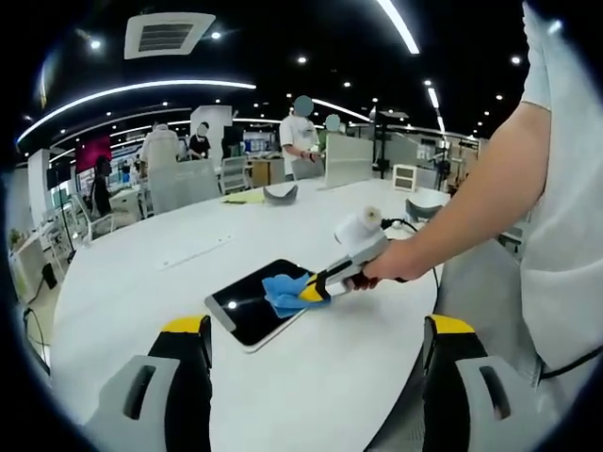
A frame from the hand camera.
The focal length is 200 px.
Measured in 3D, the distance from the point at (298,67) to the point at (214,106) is 2.829 metres.
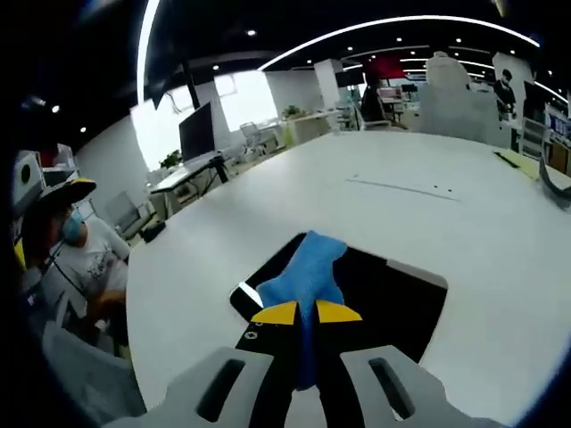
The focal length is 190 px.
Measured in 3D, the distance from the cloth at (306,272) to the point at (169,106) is 4.876 metres.
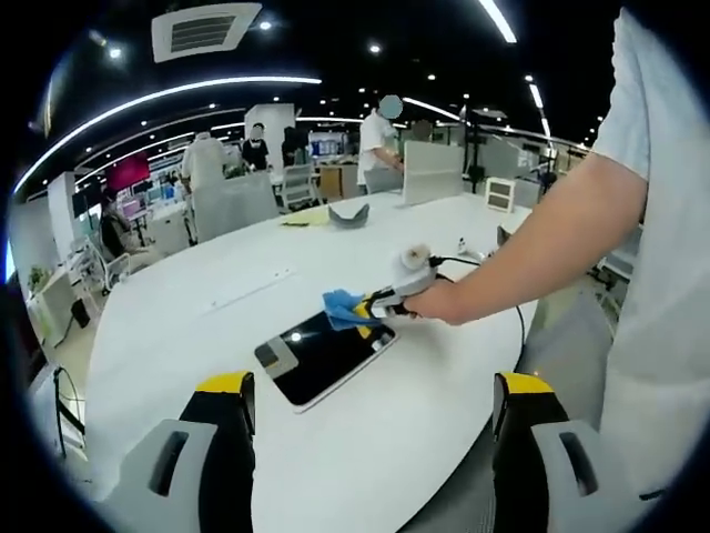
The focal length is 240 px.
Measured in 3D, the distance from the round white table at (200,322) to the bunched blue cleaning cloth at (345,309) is 0.360 metres.
